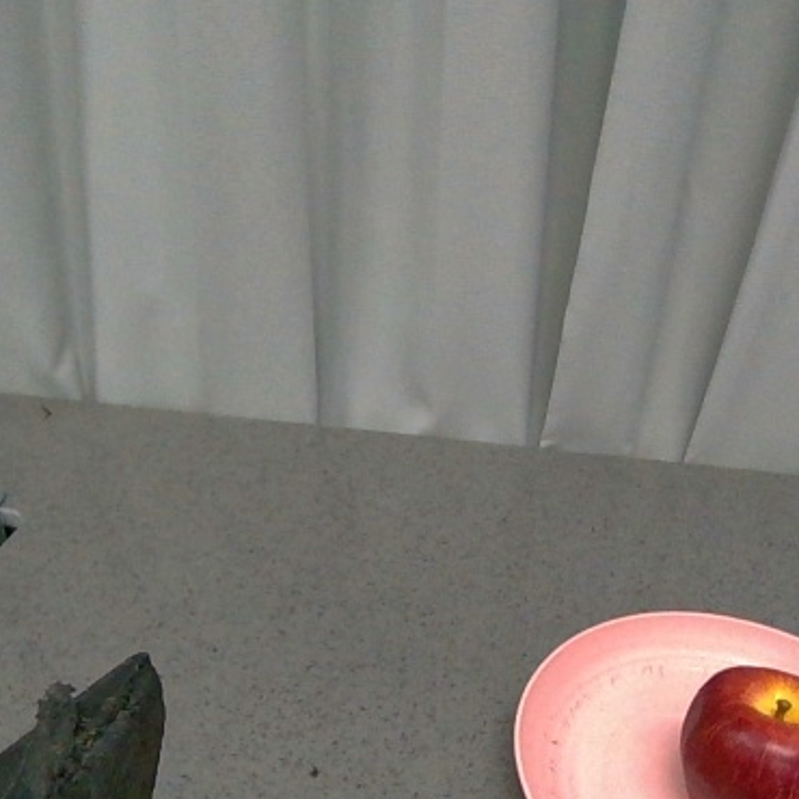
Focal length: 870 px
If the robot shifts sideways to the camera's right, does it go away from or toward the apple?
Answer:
Toward
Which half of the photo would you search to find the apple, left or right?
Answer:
Right
